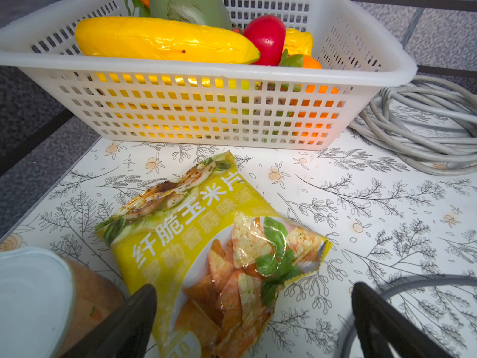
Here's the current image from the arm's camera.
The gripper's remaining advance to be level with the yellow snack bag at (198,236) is four centimetres.
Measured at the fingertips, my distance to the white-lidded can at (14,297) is eleven centimetres.
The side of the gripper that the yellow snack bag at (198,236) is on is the left.
